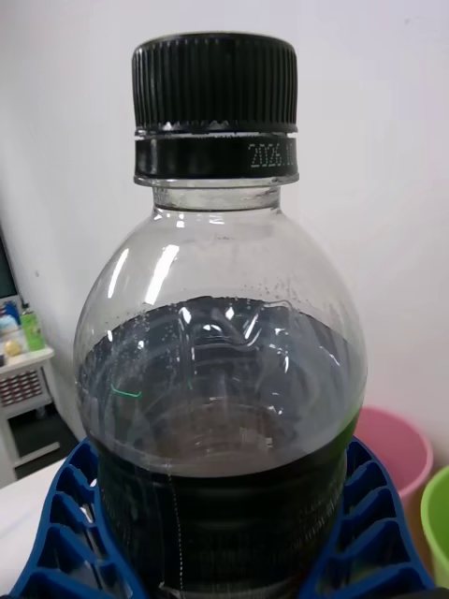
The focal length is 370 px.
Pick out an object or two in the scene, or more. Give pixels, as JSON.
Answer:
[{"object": "green bin", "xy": [436, 515]}, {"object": "bottle", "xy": [220, 374]}, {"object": "ribbed cap", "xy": [213, 82]}]

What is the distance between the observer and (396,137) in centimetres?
33.2

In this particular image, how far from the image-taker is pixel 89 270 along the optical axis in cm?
125.1

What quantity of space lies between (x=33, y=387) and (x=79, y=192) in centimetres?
233.4

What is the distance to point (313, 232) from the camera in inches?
17.51

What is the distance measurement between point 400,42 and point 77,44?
783 millimetres

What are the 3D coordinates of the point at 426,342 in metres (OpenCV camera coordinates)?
(0.205, 0.040, 0.364)

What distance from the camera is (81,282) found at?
1369 mm

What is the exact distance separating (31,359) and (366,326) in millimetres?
1413

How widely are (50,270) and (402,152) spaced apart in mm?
1719

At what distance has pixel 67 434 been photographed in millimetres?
2620

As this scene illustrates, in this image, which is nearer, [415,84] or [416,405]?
[415,84]

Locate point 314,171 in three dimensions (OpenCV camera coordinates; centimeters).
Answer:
(10.7, -14.9, 41.8)

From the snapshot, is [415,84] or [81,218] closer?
[415,84]

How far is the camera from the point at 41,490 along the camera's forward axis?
2.468 ft

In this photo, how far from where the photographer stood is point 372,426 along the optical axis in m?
0.409

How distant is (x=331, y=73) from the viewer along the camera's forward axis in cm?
36.3

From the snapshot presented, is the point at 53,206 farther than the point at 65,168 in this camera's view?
Yes
